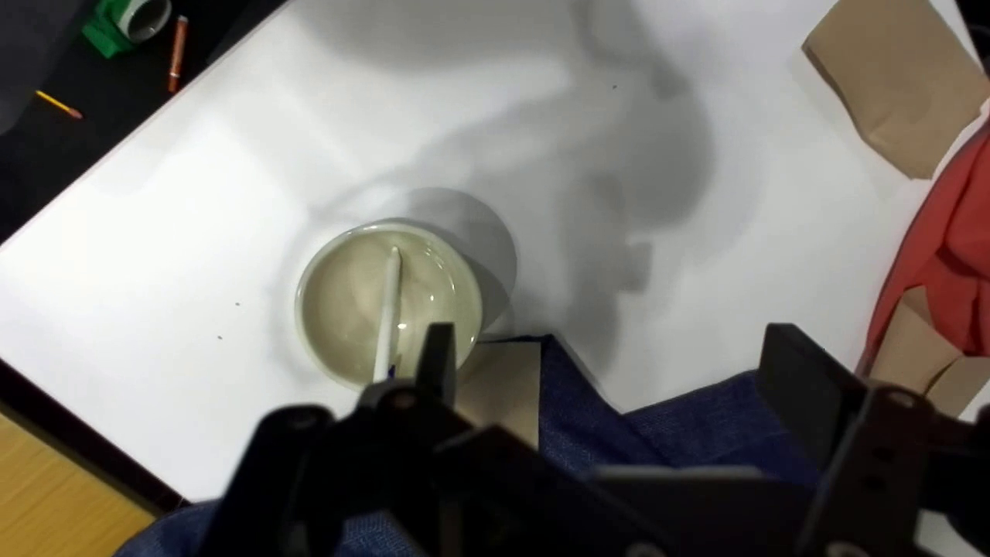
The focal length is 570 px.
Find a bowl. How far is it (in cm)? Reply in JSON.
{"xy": [342, 283], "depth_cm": 40.8}
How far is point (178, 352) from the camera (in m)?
0.439
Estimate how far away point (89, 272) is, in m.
0.410
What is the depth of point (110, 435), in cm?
45.0
